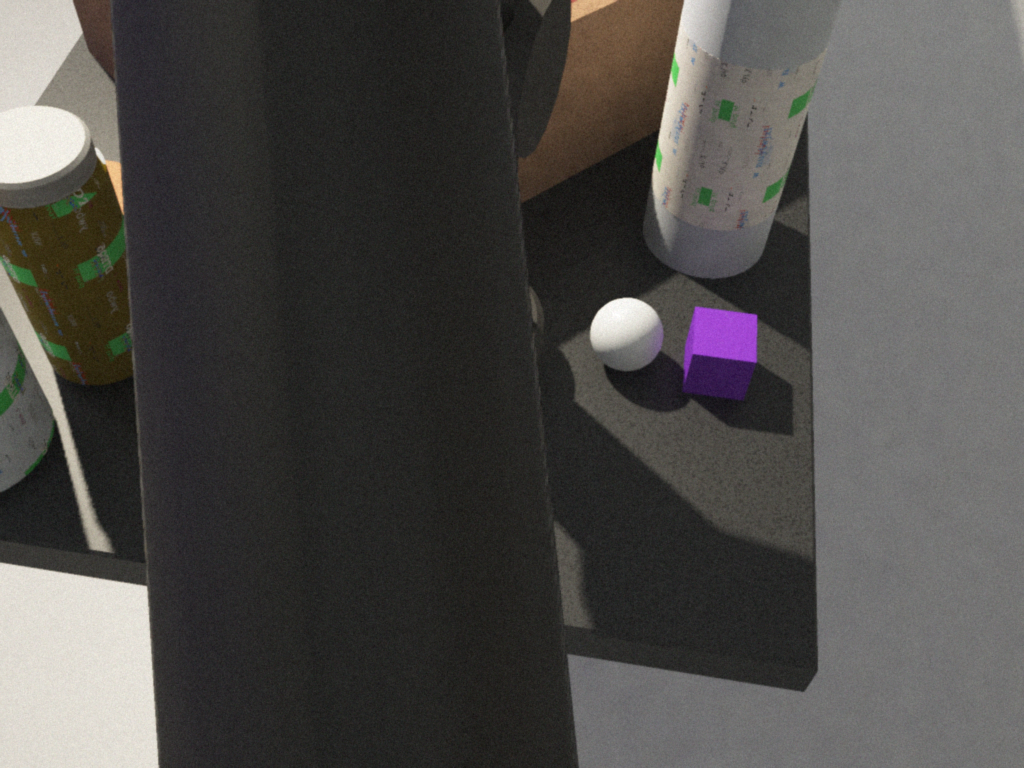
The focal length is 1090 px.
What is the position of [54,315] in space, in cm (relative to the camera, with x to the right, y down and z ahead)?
(-22.5, -3.4, 53.7)

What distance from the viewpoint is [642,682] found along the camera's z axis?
4.054 ft

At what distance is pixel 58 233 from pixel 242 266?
41.8cm

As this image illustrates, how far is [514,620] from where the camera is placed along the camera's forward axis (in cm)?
12.5

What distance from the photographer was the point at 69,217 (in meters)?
0.493

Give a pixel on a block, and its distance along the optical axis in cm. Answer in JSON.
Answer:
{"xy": [720, 353], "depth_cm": 57.5}

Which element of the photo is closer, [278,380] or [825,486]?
[278,380]

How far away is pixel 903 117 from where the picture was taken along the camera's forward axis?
1.867 metres

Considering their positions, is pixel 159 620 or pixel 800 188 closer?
pixel 159 620

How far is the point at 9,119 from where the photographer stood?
49.8 cm

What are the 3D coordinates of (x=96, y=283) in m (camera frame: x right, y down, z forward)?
(-0.202, -0.049, 0.528)

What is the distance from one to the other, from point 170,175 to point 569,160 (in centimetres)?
58.2

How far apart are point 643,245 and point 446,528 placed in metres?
0.563

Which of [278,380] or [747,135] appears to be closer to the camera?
[278,380]

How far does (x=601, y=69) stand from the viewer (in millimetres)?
650

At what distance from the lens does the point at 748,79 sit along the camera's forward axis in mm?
540

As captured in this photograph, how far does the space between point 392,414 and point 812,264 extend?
160.6cm

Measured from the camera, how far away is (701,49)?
1.782 ft
